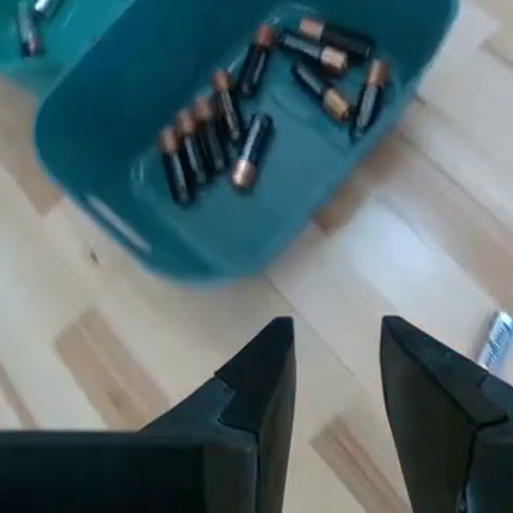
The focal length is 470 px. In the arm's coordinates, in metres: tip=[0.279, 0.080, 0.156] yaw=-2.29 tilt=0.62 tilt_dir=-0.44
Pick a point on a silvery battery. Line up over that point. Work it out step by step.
Silvery battery: at (496, 339)
Spot straight below the gripper: (361, 359)
Offset right in the picture: about 0.072 m
Offset up in the picture: about 0.010 m
Picture right, in the arm's axes = (cos(yaw), sin(yaw)) = (cos(-2.29), sin(-2.29)) = (-0.659, -0.752)
Picture up, in the arm's axes = (-sin(yaw), cos(yaw)) = (0.752, -0.659)
Move = offset right * picture right + offset up * picture up = 0.072 * (-0.659, -0.752) + 0.010 * (0.752, -0.659) = (-0.040, -0.061) m
Goal = tip + move = (0.279, 0.080) + (-0.040, -0.061) = (0.239, 0.019) m
Distance to move = sqrt((-0.040)^2 + (-0.061)^2) = 0.073 m
Already lined up (within 0.02 m)? 0.073 >= 0.02, so no
